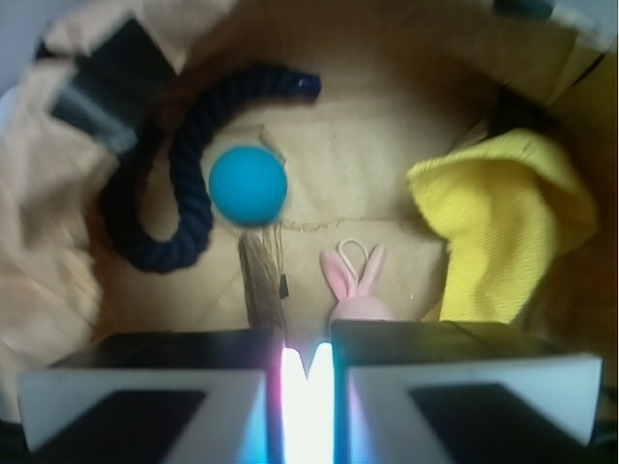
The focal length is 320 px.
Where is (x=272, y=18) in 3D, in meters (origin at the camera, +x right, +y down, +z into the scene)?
(-0.011, -0.105, 0.149)

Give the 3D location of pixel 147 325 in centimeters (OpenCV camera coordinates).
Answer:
(-8.4, 5.1, 18.0)

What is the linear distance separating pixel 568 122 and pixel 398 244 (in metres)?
0.11

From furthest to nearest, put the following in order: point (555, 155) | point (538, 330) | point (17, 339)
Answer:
point (538, 330) > point (555, 155) > point (17, 339)

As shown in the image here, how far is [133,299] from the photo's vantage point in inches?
7.07

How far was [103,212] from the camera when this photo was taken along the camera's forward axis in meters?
0.17

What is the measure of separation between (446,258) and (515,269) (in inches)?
2.03

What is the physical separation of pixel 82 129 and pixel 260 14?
103 mm

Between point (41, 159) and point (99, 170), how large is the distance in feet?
0.05

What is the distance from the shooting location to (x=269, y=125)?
0.620 ft

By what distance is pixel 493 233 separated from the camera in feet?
0.54

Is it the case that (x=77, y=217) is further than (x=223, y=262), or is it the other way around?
(x=223, y=262)

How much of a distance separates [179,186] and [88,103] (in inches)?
3.48

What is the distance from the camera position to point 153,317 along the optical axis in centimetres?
18.1

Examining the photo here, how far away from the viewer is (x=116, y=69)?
91mm

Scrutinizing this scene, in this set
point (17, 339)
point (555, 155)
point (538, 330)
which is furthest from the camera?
point (538, 330)

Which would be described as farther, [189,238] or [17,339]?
[189,238]

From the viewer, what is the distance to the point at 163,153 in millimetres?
181

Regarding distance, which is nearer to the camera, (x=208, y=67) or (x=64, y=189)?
(x=64, y=189)

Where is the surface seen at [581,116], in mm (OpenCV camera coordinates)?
(142, -59, 142)

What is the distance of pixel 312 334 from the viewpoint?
18.9 cm

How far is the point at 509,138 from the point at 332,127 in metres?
0.09

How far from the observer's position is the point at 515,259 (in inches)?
5.83
